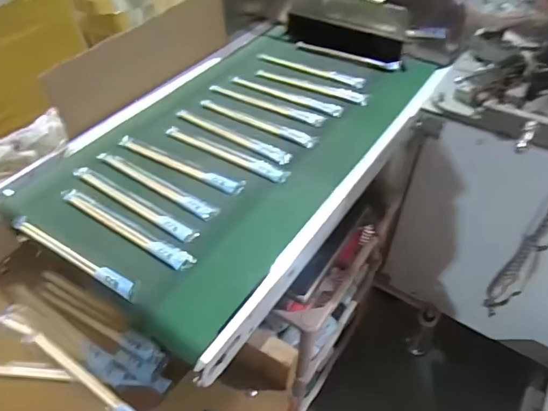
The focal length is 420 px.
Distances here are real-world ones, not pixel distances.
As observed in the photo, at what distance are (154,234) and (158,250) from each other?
2.8 cm

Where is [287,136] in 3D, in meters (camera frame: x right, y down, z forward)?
(0.020, -0.107, 0.648)

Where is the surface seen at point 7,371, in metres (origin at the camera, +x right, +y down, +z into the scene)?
(-0.343, 0.214, 0.516)

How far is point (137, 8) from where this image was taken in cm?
142.4

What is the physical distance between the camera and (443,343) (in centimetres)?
103.8

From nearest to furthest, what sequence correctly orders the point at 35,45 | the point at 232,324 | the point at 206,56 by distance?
the point at 232,324
the point at 206,56
the point at 35,45

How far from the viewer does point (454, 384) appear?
38.97 inches

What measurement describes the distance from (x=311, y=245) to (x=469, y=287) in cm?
51.7

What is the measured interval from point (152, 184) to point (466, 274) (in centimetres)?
66.7

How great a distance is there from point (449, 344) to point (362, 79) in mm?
675

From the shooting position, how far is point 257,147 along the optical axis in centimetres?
63.4

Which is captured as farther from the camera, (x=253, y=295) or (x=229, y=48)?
(x=229, y=48)

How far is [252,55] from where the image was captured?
2.754 ft

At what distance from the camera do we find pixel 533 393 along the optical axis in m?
0.878

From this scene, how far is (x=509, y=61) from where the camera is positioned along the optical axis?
66.8 centimetres

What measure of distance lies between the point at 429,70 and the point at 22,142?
34.15 inches

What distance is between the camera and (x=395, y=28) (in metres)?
0.805

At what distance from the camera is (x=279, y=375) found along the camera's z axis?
478 millimetres

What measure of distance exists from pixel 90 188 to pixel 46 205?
0.209 ft

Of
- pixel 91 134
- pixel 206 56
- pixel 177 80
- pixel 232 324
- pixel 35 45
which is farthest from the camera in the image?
pixel 35 45

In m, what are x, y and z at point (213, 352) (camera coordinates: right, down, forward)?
(-0.062, 0.150, 0.421)

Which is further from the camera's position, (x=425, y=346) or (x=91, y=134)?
(x=425, y=346)

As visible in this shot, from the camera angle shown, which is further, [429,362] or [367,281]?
[429,362]
